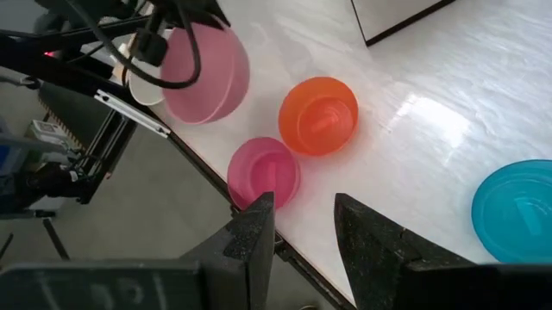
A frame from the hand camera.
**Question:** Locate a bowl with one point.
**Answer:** <208, 73>

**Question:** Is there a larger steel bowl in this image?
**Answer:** nope

